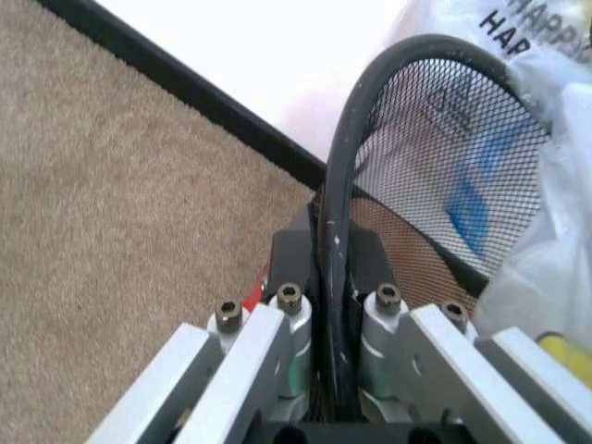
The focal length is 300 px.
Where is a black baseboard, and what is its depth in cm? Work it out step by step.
Pixel: (163, 64)
Edge pixels: (175, 96), (193, 71)
Apparent span = √((193 − 175)² + (96 − 71)²) = 31 px
Physical span ≈ 4.5 cm
Depth = focal length × physical span / apparent span = 300 × 4.5 / 31 = 43.5 cm
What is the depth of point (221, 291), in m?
0.40
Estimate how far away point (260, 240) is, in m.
0.44
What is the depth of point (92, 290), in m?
0.33
